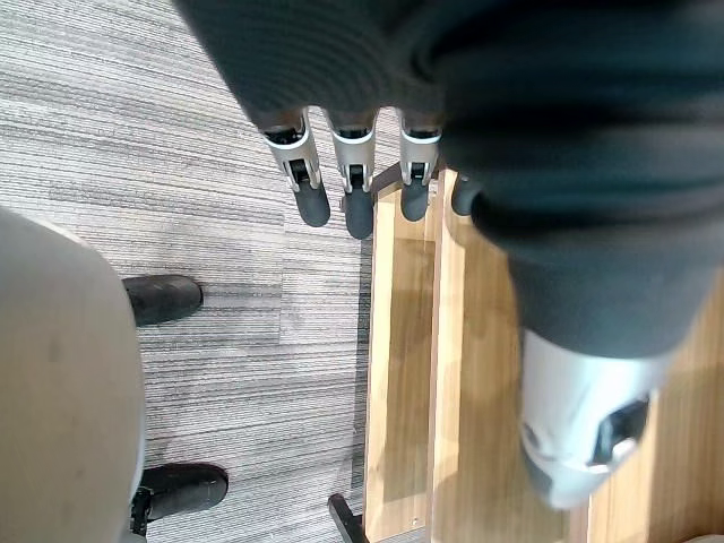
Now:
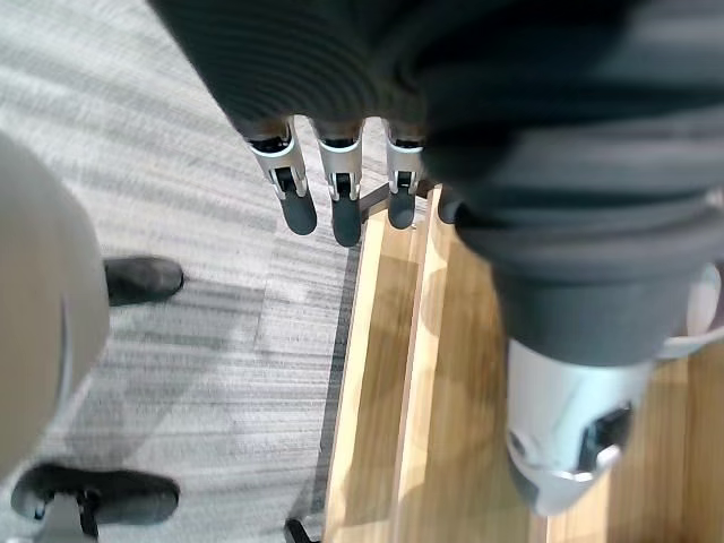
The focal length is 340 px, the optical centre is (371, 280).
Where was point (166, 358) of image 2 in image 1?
[196, 361]
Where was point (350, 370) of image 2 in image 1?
[375, 361]
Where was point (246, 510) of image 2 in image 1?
[291, 491]
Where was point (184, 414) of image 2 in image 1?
[222, 411]
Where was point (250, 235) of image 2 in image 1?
[259, 231]
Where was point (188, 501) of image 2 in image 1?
[236, 487]
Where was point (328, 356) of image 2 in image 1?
[353, 342]
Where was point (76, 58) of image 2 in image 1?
[52, 68]
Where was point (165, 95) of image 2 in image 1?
[149, 94]
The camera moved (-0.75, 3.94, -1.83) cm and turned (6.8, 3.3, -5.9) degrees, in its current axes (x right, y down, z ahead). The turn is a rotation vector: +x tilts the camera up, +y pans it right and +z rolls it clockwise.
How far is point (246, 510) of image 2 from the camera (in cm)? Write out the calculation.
Same point in image 1: (291, 491)
Lens distortion: small
With the camera's turn undone = (291, 491) rotated by (-6.8, -3.3, 5.9) degrees = (236, 544)
Parallax in y = 544 − 510 = 34 px
Pixels from centre = 544 − 280 = 264 px
Depth = (focal length × move down − pixels from centre × move ahead) / parallax = (340 × 3.94 − 264 × (-1.83)) / 34 = (1339.6 − (-483.12)) / 34 = 1822.72 / 34 = 53.6 cm
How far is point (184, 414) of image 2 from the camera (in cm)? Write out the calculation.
Same point in image 1: (222, 411)
Lens distortion: small
With the camera's turn undone = (222, 411) rotated by (-6.8, -3.3, 5.9) degrees = (173, 446)
Parallax in y = 446 − 414 = 32 px
Pixels from centre = 446 − 280 = 166 px
Depth = (focal length × move down − pixels from centre × move ahead) / parallax = (340 × 3.94 − 166 × (-1.83)) / 32 = (1339.6 − (-303.78)) / 32 = 1643.38 / 32 = 51.4 cm
